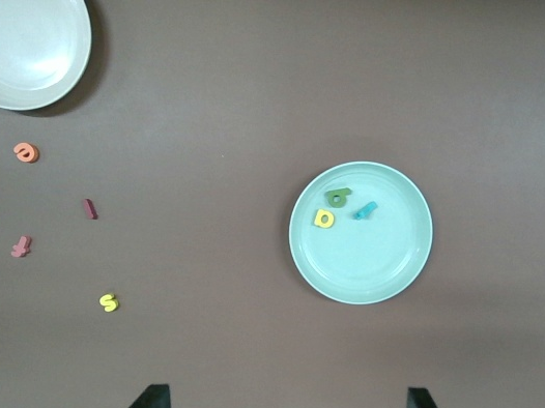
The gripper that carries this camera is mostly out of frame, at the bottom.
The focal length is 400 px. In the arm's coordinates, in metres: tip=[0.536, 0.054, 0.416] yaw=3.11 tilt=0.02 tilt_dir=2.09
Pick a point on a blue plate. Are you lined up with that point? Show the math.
Blue plate: at (359, 261)
Going straight down, the gripper lands at: (304, 253)
Gap right in the image ~ 0.078 m
Gap up in the image ~ -0.014 m
Image right, in the arm's axes = (cos(yaw), sin(yaw)) = (cos(3.11), sin(3.11)) = (-1.000, 0.032)
Image up, in the arm's axes = (-sin(yaw), cos(yaw)) = (-0.032, -1.000)
Move = gap right * image right + gap up * image up = 0.078 * (-1.000, 0.032) + (-0.014) * (-0.032, -1.000) = (-0.078, 0.016) m
New position = tip + move = (0.536, 0.054) + (-0.078, 0.016) = (0.458, 0.070) m
Length of the move = sqrt((-0.078)**2 + 0.016**2) = 0.080 m
Lined up (within 0.02 m)? 0.080 >= 0.02, so no
